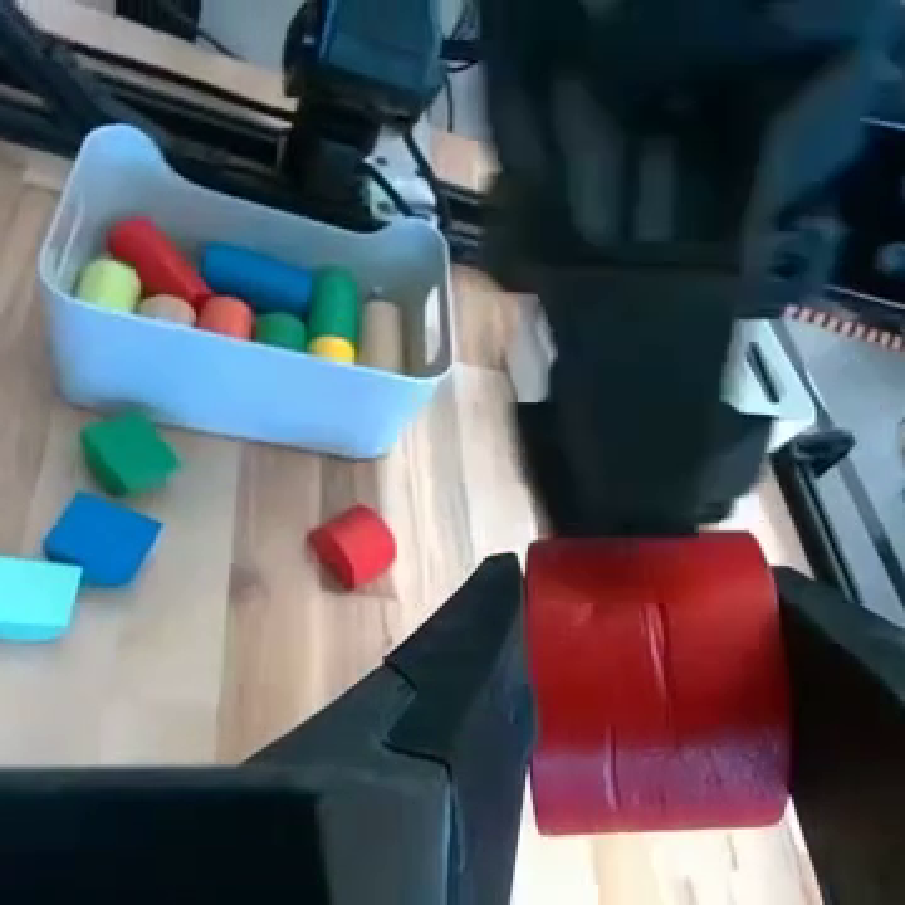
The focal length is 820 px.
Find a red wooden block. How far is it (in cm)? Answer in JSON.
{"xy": [657, 680], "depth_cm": 9.1}
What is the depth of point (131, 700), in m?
0.339
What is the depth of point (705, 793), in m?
0.092
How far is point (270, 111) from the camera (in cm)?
59.4
